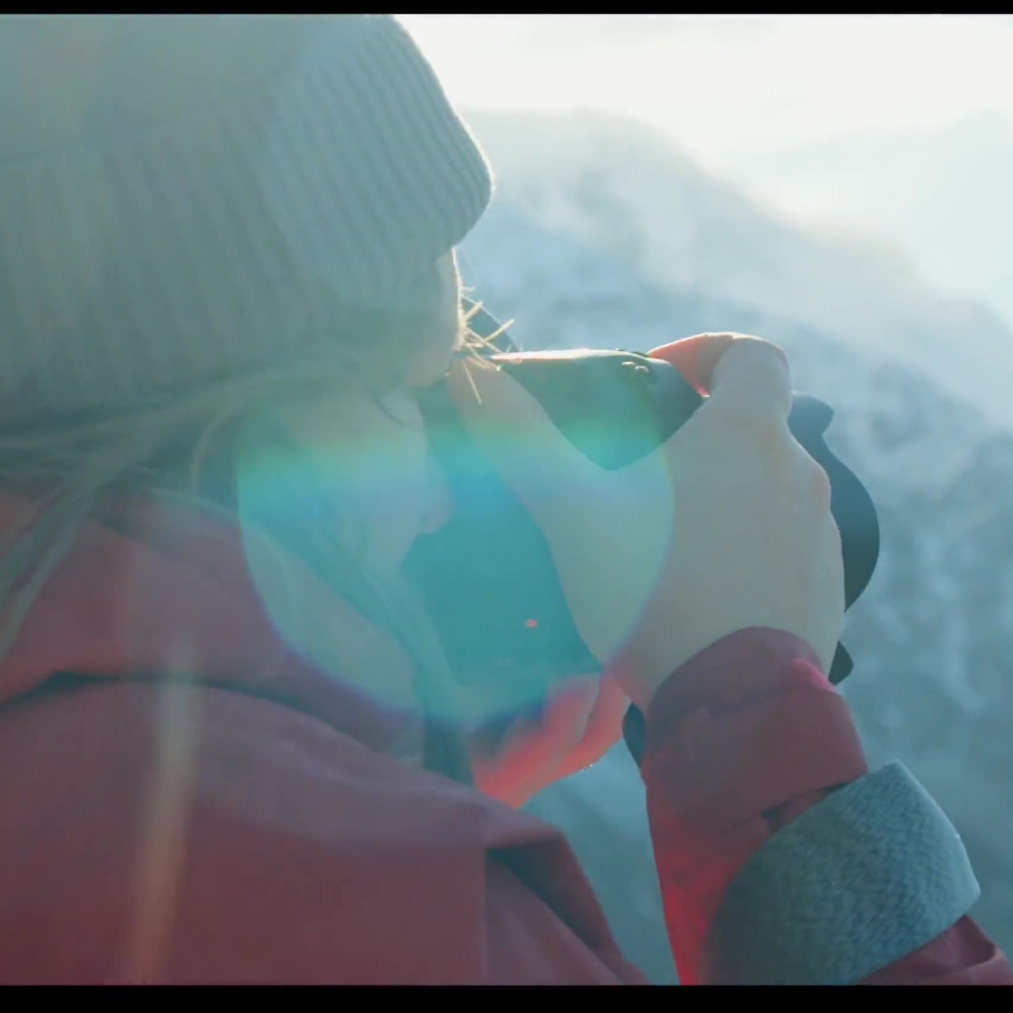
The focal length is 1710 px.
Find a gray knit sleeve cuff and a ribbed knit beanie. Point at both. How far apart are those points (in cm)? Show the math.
Gray knit sleeve cuff: at (847, 887), depth: about 47.9 cm
Ribbed knit beanie: at (48, 203), depth: about 48.9 cm
Difference across the image: about 29.8 cm
Depth difference = 48.9 - 47.9 = 1.0 cm
Straight-line distance = sqrt(difference across the image^2 + depth difference^2) = sqrt(29.8^2 + 1.0^2) = 29.8 cm
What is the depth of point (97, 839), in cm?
40.9
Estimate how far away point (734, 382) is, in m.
0.581
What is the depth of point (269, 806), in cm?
41.7
